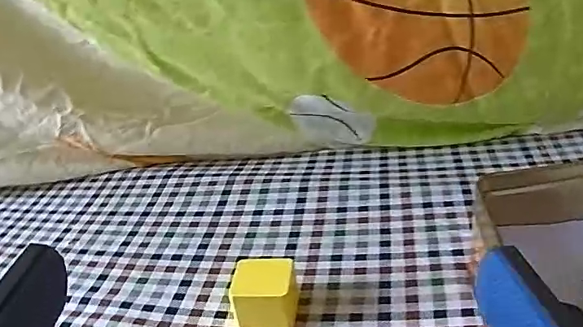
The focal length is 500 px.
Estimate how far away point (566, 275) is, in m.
0.210
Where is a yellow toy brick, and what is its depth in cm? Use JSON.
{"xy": [265, 295], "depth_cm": 22.0}
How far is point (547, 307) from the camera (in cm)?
7.8
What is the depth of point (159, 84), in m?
0.369
